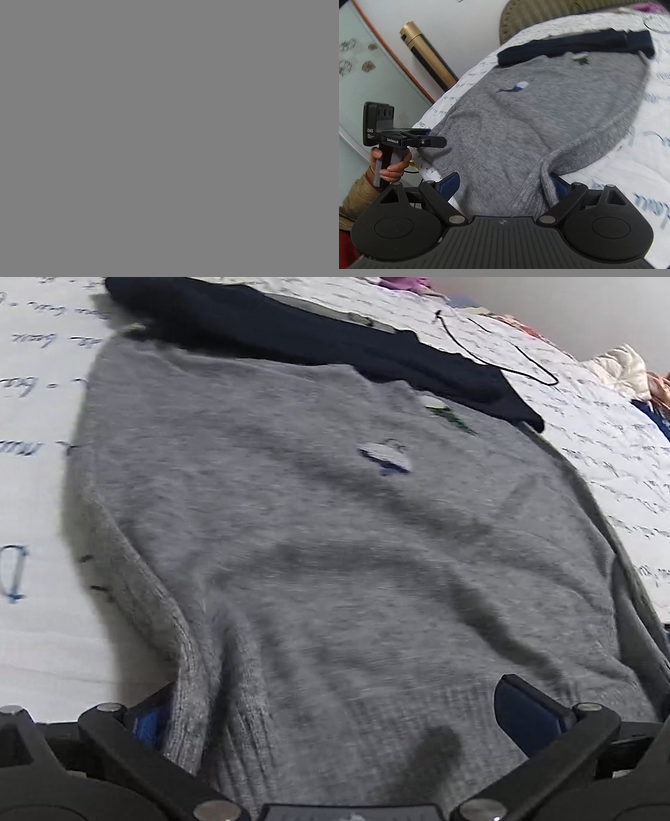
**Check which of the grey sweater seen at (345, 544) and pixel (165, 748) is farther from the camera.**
The grey sweater seen at (345, 544).

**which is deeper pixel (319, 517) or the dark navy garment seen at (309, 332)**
The dark navy garment seen at (309, 332).

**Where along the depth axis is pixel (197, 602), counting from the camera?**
14.6 centimeters.

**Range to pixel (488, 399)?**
45.0 centimeters.

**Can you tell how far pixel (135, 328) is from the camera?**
27.4 centimeters.

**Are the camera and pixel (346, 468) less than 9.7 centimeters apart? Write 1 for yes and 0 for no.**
0

